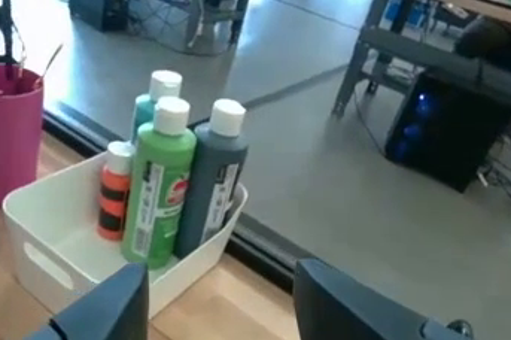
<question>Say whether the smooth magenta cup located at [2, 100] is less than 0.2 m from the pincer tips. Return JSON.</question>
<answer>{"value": false}</answer>
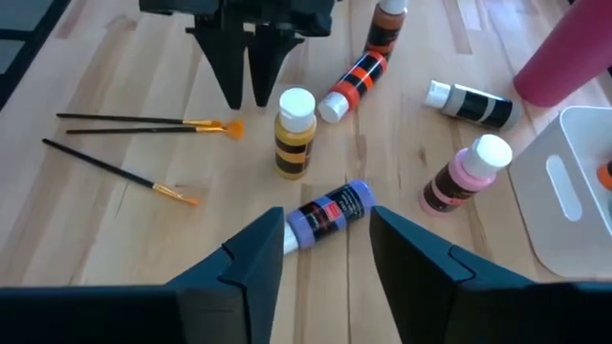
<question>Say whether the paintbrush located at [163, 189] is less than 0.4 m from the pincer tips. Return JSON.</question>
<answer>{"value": true}</answer>
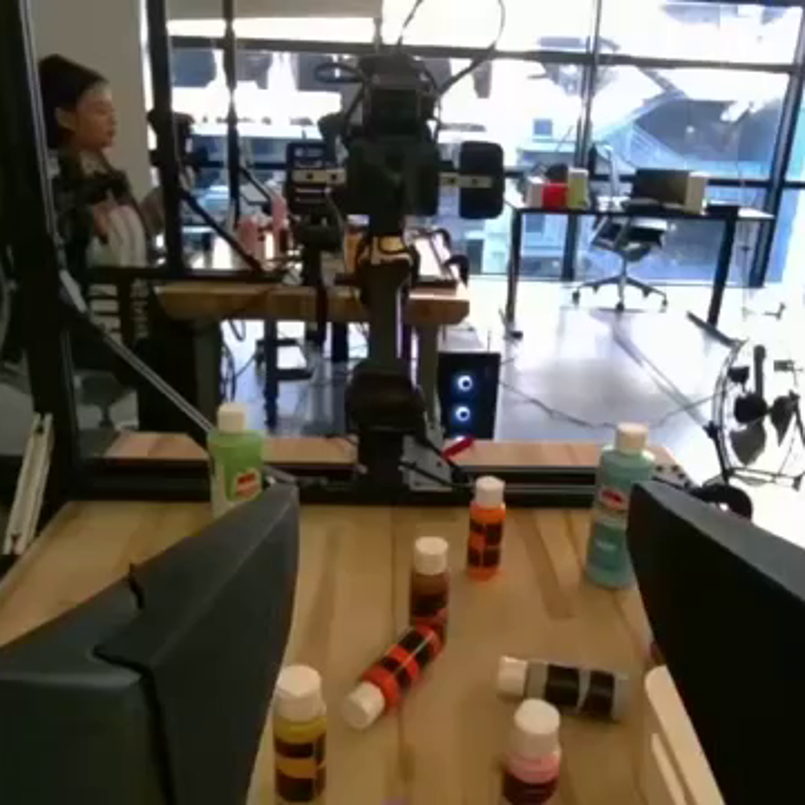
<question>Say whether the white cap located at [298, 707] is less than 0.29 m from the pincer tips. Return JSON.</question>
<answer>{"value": false}</answer>
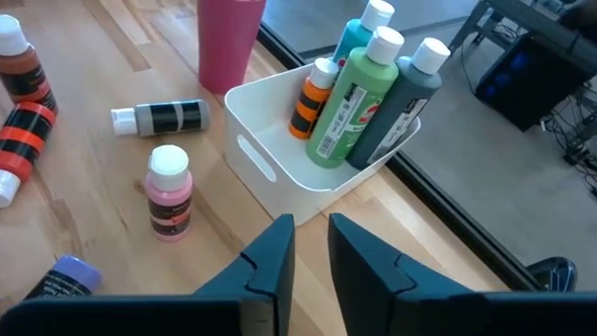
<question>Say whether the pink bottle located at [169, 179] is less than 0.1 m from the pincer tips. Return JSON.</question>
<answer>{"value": false}</answer>
